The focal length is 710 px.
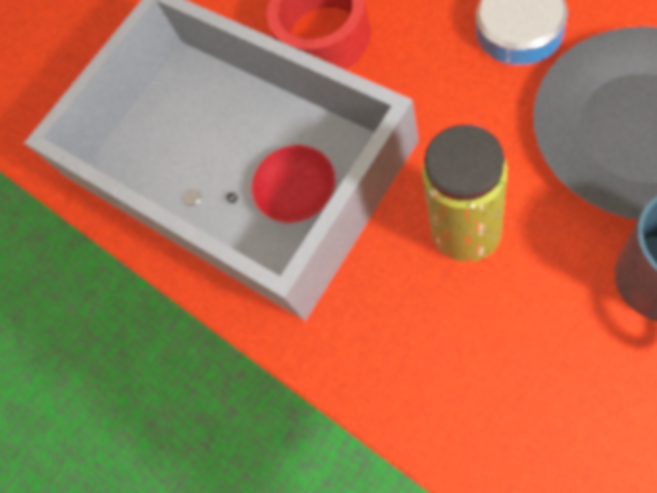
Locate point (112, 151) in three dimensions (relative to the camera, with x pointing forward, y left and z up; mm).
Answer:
(725, 221, 99)

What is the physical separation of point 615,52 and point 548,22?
0.228ft

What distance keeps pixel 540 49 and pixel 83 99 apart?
437 mm

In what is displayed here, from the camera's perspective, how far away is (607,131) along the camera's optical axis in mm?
631

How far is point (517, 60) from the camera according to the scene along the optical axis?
26.11 inches

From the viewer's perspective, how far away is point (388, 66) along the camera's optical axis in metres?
0.702

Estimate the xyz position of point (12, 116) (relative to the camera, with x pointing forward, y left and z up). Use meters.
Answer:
(0.769, 0.343, 0.143)

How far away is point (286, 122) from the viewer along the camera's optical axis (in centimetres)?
69.9

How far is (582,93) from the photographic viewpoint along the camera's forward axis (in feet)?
2.116

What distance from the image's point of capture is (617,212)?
58.9 centimetres

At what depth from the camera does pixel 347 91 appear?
0.626 metres

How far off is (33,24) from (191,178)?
0.304 metres

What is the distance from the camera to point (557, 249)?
1.995 ft

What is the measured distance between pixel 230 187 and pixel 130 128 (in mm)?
137
